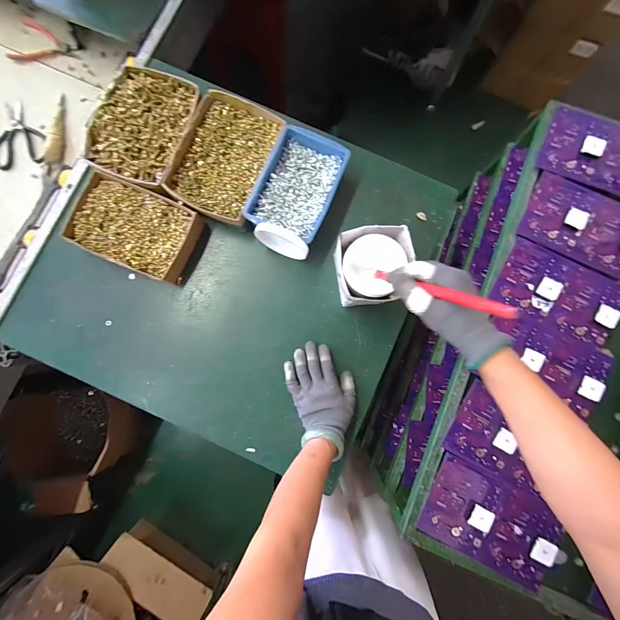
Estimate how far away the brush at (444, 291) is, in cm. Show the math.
Edges: (374, 272), (517, 316)
Actual size parallel to the image plane ≈ 19.8 cm
Size in pixels = √((517 - 374)² + (316 - 272)²) = 150 px
Focal length ≈ 280 px
Distance = focal length · actual size / size in pixels = 280 · 19.8 / 150 = 37.0 cm
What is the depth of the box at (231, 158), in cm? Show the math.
Edges: (245, 99), (199, 212)
Actual size parallel to the image plane ≈ 23.8 cm
Size in pixels = √((245 - 199)² + (212 - 99)²) = 122 px
Distance = focal length · actual size / size in pixels = 280 · 23.8 / 122 = 54.6 cm
